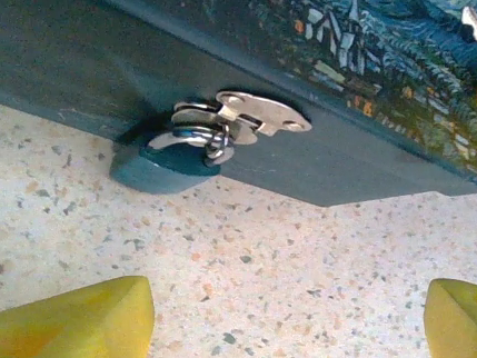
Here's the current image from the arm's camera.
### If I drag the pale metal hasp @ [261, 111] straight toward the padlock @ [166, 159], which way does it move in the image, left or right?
Left

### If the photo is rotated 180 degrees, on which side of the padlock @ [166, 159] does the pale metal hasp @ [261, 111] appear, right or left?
Left

